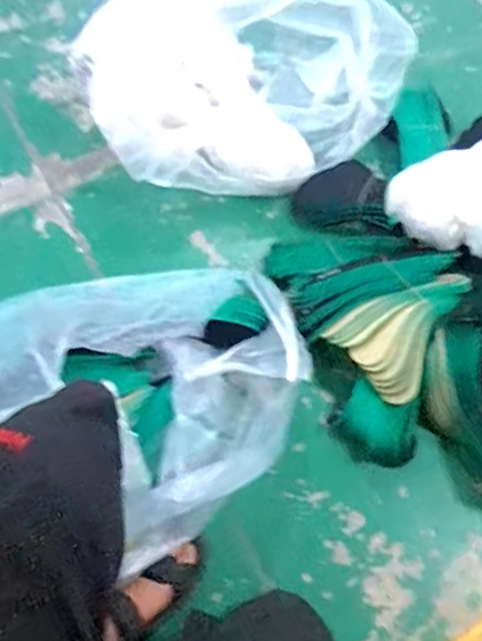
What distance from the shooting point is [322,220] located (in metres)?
1.061

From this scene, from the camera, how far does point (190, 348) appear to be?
2.943ft

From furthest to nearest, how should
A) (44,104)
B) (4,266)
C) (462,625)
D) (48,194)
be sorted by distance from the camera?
(44,104), (48,194), (4,266), (462,625)

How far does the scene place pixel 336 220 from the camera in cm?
105.0

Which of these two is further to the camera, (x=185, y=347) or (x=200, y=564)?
(x=185, y=347)

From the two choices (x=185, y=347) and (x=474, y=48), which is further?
(x=474, y=48)

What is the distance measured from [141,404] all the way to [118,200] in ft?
1.574

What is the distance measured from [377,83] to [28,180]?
0.723 m

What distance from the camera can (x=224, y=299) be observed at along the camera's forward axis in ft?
2.745

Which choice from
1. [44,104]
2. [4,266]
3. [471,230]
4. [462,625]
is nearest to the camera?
[462,625]

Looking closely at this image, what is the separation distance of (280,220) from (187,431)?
0.489 metres

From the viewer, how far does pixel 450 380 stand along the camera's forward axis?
0.829 metres

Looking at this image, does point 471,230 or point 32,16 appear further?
point 32,16

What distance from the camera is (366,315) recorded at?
0.865 m

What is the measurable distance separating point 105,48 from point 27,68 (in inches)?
11.73

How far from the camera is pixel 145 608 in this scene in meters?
0.709

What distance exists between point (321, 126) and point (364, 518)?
76.8cm

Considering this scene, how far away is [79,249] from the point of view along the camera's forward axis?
3.570 ft

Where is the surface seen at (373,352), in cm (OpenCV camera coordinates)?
(20.4, 5.1, 83.4)

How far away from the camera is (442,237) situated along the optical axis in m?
0.863

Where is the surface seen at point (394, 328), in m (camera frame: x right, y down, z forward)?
(0.235, 0.014, 0.829)

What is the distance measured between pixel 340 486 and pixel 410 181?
482 mm

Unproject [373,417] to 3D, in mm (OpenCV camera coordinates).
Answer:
(207, 152, 844)
